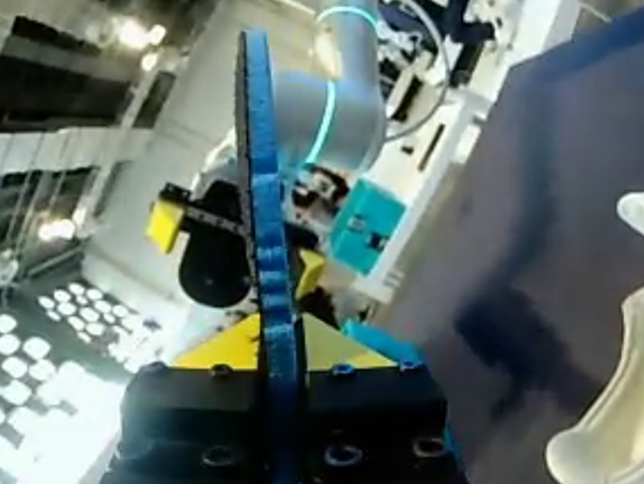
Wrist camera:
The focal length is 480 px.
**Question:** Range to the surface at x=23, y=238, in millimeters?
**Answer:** approx. 6565 millimeters

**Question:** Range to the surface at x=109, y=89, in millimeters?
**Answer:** approx. 6779 millimeters

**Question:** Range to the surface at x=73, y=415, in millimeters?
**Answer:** approx. 6117 millimeters

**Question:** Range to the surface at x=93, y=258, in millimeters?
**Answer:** approx. 7639 millimeters

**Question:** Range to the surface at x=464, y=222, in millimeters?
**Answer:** approx. 936 millimeters

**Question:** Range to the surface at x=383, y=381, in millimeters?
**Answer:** approx. 88 millimeters

